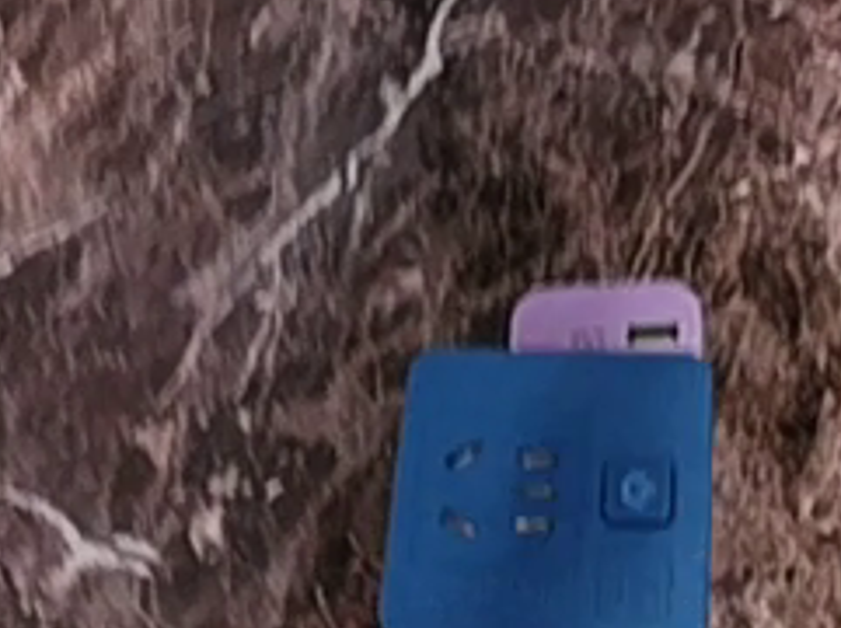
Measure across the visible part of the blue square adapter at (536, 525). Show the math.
True size ≈ 5.8 cm
Endpoints: (392, 519), (709, 534)
Size in pixels = √((709 − 392)² + (534 − 519)²) = 317 px
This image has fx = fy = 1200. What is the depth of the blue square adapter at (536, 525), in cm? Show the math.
Depth = focal length × true size ÷ size in pixels = 1200 × 5.8 ÷ 317 = 22.0 cm
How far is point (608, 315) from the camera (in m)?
0.301
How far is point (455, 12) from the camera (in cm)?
40.3
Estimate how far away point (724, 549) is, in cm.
29.9
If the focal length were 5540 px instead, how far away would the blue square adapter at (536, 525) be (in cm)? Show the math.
Depth = focal length × true size ÷ size in pixels = 5540 × 5.8 ÷ 317 = 101.4 cm
